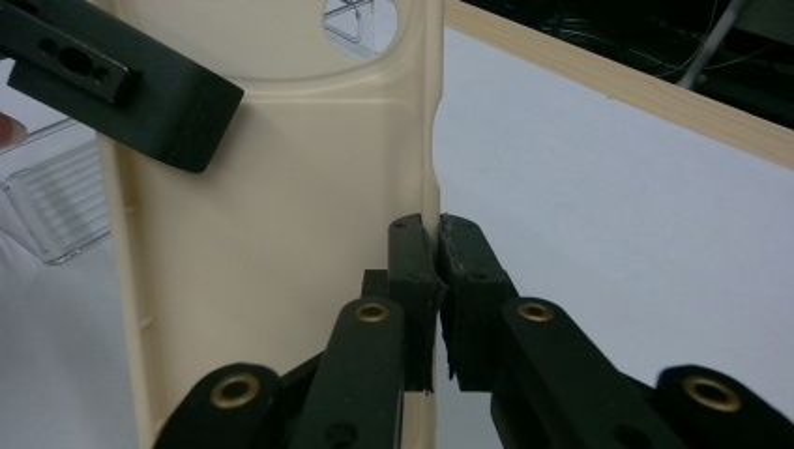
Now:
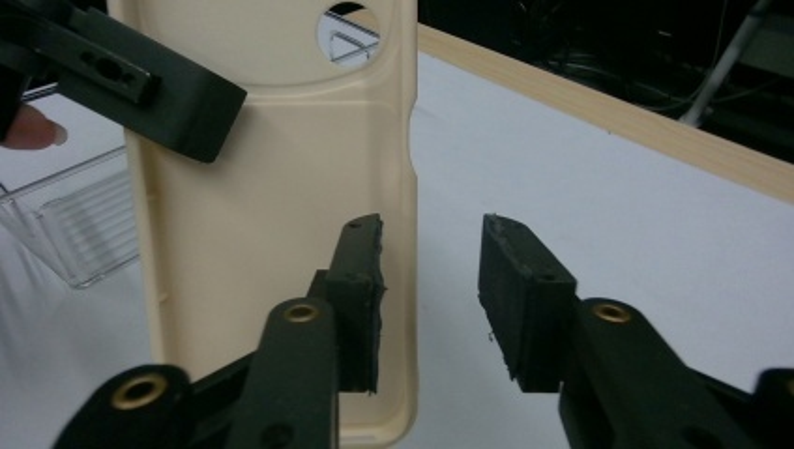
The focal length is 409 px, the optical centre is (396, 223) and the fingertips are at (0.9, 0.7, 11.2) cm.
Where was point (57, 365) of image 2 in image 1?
[33, 349]
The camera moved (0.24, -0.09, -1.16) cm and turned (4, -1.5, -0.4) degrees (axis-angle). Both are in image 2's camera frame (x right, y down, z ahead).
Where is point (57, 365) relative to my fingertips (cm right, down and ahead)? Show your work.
In image 1: (33, 349)
Lens distortion: small
With the camera's turn undone = (33, 349) rotated by (-4, 1.5, 0.4) degrees = (42, 375)
Parallax in x = 42 - 57 = -15 px
Pixels from centre = 42 - 396 = -354 px
Depth = (focal length * move right - pixels from centre * move ahead) / parallax = (409 * 0.24 - (-354) * (-1.16)) / (-15) = (98.16 - 410.64) / (-15) = -312.48 / (-15) = 20.8 cm
Right of the camera: about -17.4 cm
Down from the camera: about 7.4 cm
From the fingertips = (right, down, depth) - fingertips = (-17.4, 7.4, 20.8) - (0.9, 0.7, 11.2) = (-18.3, 6.7, 9.6) cm
Between the fingers? no
